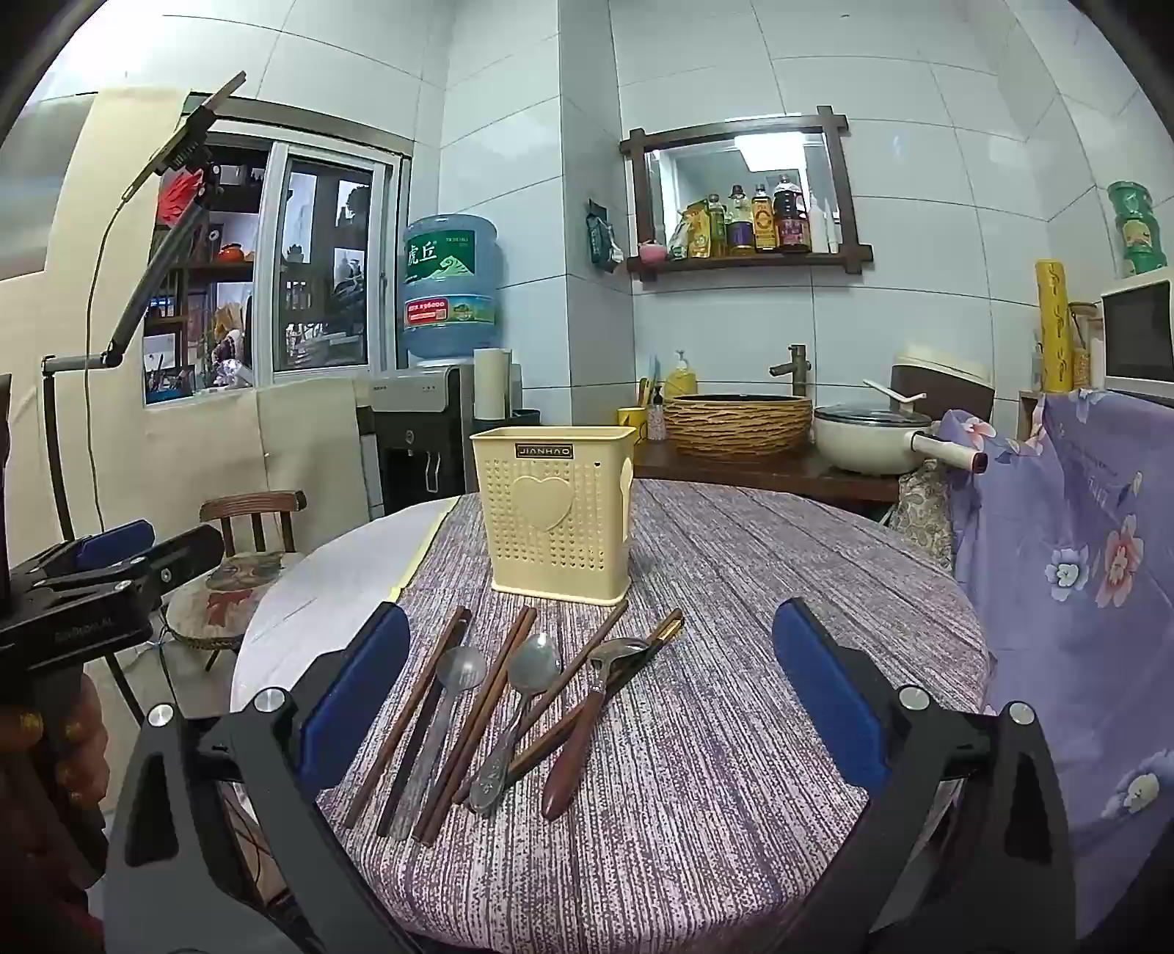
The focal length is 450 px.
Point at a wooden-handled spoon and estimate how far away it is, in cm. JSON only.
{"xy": [587, 723], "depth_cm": 23.5}
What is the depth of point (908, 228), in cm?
93.1
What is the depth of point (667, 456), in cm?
110.2
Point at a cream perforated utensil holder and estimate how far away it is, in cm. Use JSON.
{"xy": [553, 514], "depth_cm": 39.3}
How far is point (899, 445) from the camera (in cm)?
72.5
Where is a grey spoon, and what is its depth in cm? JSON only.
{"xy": [461, 670], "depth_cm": 28.5}
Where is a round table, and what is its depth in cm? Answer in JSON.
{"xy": [733, 733], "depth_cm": 22.7}
